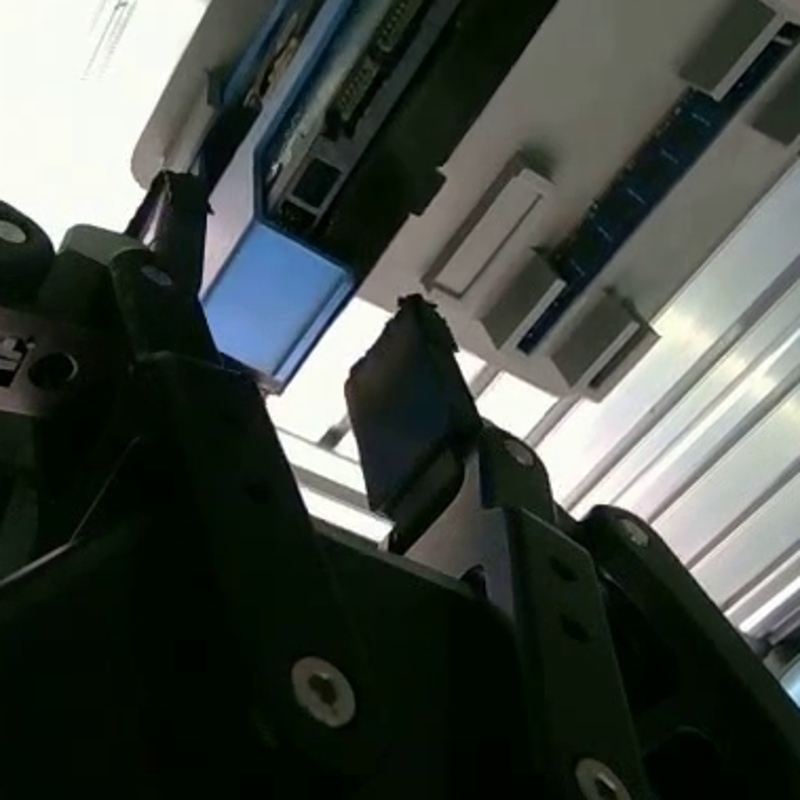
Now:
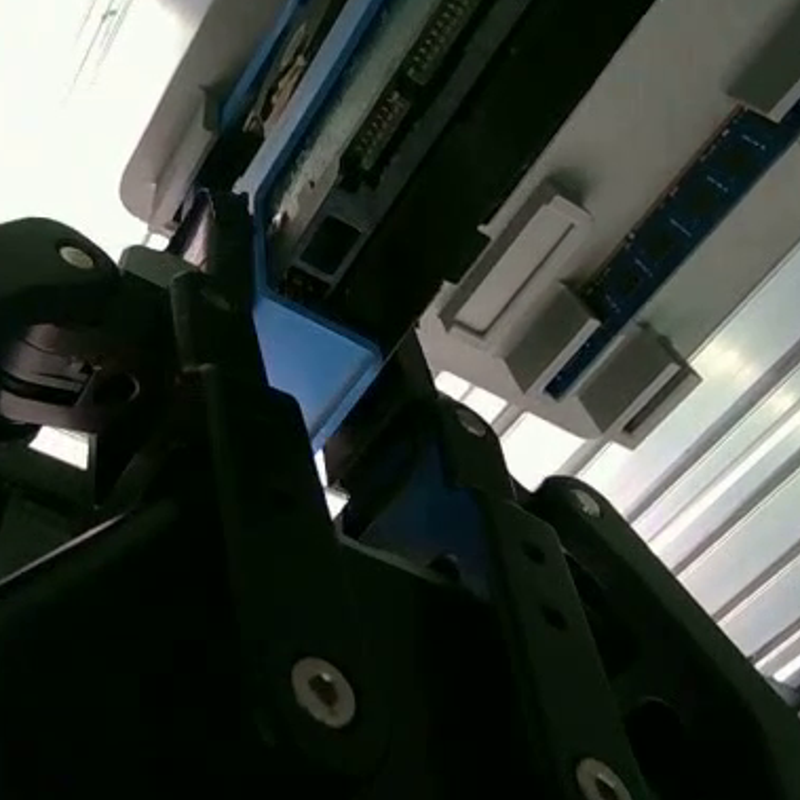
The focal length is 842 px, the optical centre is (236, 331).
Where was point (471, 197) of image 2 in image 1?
[432, 142]
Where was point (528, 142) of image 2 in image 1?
[468, 93]
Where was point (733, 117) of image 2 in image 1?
[684, 97]
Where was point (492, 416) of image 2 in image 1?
[474, 376]
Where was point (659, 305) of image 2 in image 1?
[621, 268]
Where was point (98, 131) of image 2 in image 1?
[111, 110]
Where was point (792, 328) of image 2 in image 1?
[745, 293]
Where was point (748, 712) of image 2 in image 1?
on the gripper
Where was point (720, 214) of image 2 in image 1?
[670, 183]
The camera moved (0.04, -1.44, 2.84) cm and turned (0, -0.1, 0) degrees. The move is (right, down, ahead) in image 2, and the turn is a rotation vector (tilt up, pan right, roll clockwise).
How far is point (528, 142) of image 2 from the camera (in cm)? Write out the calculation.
Same point in image 1: (468, 93)
Lens distortion: small
Without the rotation = (468, 93) rotated by (0, 0.1, 0) degrees = (470, 93)
Parallax in x = 470 − 528 = -58 px
Pixels from centre = 470 − 236 = 234 px
Depth = (focal length × move right − pixels from centre × move ahead) / parallax = (842 × 0.04 − 234 × 2.84) / (-58) = (33.68 − 664.56) / (-58) = -630.88 / (-58) = 10.9 cm
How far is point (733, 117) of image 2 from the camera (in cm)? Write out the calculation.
Same point in image 1: (684, 97)
Lens distortion: small
Without the rotation = (684, 97) rotated by (0, 0.1, 0) degrees = (686, 97)
Parallax in x = 686 − 733 = -47 px
Pixels from centre = 686 − 236 = 450 px
Depth = (focal length × move right − pixels from centre × move ahead) / parallax = (842 × 0.04 − 450 × 2.84) / (-47) = (33.68 − 1278) / (-47) = -1244.32 / (-47) = 26.5 cm
